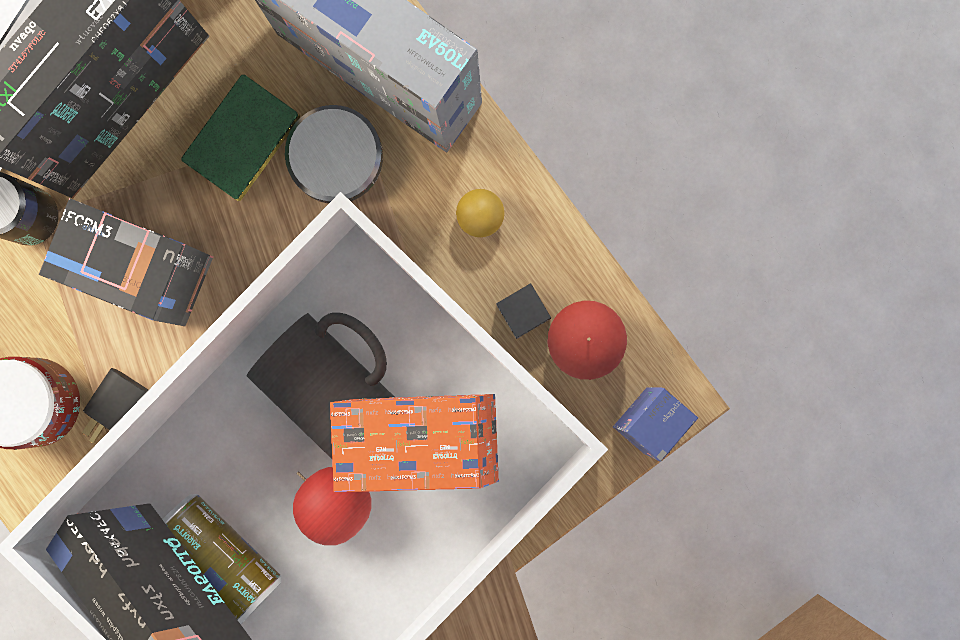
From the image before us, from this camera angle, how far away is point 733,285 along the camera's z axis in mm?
2636

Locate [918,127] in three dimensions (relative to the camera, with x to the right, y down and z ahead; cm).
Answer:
(56.6, -24.8, 264.0)

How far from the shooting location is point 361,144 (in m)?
1.793

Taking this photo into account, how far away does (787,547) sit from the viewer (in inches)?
103.31

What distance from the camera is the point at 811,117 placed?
264.2 cm

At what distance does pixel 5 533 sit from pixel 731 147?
1.060 meters

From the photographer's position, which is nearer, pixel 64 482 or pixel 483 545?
pixel 64 482

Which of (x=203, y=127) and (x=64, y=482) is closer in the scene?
(x=64, y=482)

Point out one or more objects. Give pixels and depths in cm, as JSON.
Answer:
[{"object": "box", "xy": [655, 422], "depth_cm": 161.3}, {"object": "block", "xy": [523, 311], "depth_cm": 178.7}]

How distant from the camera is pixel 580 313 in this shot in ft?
5.789

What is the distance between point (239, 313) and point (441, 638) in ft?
1.194

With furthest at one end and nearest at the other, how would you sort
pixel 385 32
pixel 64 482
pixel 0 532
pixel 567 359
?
pixel 0 532
pixel 567 359
pixel 64 482
pixel 385 32

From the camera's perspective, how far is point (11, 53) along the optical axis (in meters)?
1.547

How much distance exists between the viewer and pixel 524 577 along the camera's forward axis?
2.627m

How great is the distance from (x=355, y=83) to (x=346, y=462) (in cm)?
34.0

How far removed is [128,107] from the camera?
5.801 ft

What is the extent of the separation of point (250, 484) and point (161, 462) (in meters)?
0.082

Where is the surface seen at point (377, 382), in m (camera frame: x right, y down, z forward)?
(-0.088, 0.054, 1.757)
